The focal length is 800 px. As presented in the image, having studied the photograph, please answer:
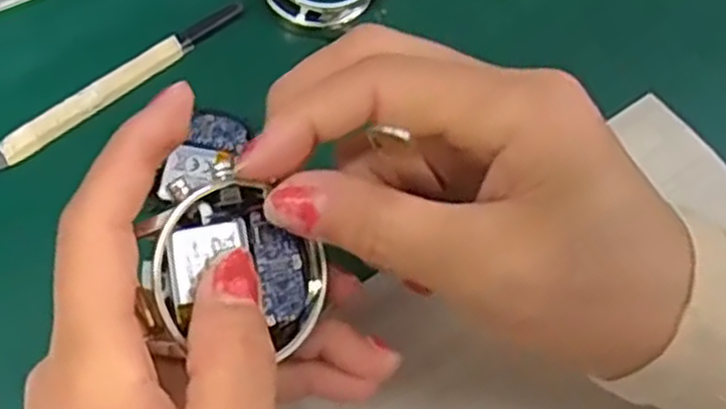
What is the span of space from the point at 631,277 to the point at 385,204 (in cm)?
5.5

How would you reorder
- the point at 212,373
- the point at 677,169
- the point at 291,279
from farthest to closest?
the point at 677,169 > the point at 291,279 > the point at 212,373

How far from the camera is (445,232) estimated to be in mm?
181

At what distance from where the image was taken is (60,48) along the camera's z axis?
0.327 meters

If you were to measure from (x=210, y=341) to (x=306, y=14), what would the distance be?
0.169 meters

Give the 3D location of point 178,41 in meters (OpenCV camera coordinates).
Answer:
(-0.070, -0.062, 0.296)

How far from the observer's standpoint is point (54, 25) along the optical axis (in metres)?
0.333

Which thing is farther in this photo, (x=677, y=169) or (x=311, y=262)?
(x=677, y=169)

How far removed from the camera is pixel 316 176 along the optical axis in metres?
0.189

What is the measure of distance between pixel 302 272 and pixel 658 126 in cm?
17.5

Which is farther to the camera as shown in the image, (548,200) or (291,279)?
(291,279)

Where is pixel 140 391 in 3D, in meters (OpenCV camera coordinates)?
(-0.046, 0.038, 0.162)

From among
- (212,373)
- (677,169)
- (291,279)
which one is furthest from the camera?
(677,169)

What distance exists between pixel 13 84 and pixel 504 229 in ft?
0.738

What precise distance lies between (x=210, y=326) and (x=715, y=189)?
210 mm

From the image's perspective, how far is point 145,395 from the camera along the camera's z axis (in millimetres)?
163

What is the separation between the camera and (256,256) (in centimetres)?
19.6

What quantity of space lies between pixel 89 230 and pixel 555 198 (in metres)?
0.100

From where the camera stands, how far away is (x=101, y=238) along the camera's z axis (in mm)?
166

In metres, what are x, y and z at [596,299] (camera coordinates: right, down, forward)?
(0.050, 0.021, 0.183)

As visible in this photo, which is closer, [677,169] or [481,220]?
[481,220]

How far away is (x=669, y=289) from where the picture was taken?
0.609 feet

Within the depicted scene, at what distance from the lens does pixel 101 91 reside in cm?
28.4
